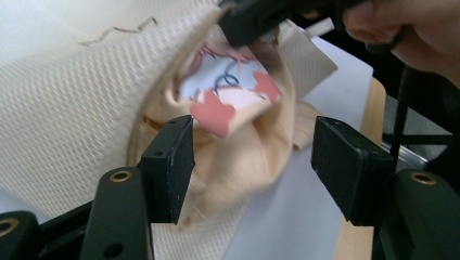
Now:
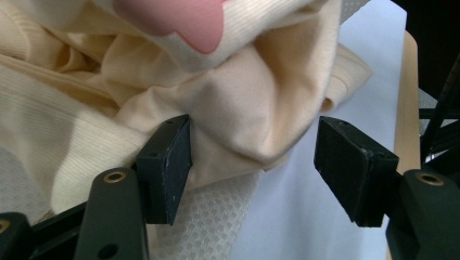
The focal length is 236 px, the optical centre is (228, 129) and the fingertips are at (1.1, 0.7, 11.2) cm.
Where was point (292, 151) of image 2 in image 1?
[279, 182]
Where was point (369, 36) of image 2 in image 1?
[337, 90]
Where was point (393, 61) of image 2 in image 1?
[356, 108]
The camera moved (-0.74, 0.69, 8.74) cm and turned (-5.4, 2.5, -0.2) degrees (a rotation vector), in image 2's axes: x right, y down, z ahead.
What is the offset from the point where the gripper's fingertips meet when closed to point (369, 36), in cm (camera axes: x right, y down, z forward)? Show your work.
In image 1: (337, 90)
Lens distortion: small
With the camera's turn undone = (337, 90) rotated by (5.4, -2.5, 0.2) degrees = (327, 68)
Disparity in x = 327 - 369 = -42 px
Pixels from centre = 327 - 228 = 99 px
Depth = (focal length * move right - pixels from centre * move ahead) / disparity = (236 * (-0.74) - 99 * 8.74) / (-42) = (-174.64 - 865.26) / (-42) = -1039.9 / (-42) = 24.8 cm
Right of the camera: about 15.0 cm
Down from the camera: about -9.9 cm
From the fingertips = (right, down, depth) - fingertips = (15.0, -9.9, 24.8) - (1.1, 0.7, 11.2) = (13.9, -10.6, 13.6) cm
Between the fingers? no
